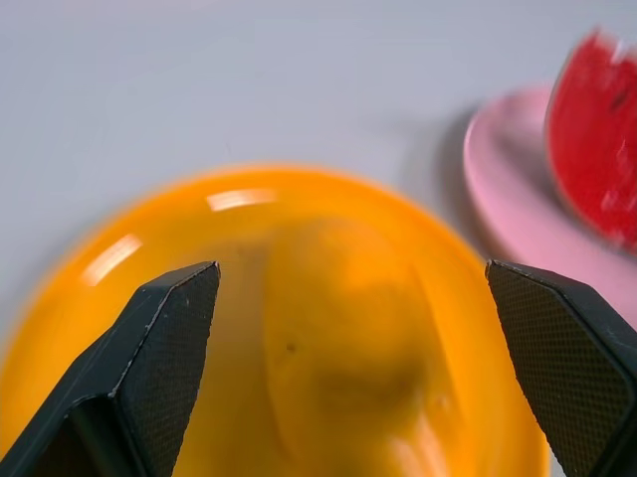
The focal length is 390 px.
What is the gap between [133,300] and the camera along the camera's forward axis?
72 millimetres

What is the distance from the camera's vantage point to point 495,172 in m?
0.239

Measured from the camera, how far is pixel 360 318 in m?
0.115

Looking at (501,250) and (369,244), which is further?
(501,250)

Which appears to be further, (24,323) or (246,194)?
(246,194)

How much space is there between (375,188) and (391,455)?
13.0 cm

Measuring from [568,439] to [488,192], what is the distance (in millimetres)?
179

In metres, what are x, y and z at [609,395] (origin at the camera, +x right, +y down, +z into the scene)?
(0.045, 0.024, 0.061)

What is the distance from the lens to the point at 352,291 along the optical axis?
0.392ft

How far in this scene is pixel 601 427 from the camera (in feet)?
0.205

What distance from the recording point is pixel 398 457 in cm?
10.0

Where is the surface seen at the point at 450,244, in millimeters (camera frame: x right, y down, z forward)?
(62, 2, 186)

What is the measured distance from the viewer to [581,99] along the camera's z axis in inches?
8.24

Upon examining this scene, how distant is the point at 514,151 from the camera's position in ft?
0.824

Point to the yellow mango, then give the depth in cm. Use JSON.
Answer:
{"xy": [338, 358], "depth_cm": 11.1}

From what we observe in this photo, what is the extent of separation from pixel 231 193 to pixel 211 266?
0.103 meters

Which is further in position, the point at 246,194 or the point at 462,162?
the point at 462,162

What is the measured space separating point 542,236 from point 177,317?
8.29 inches
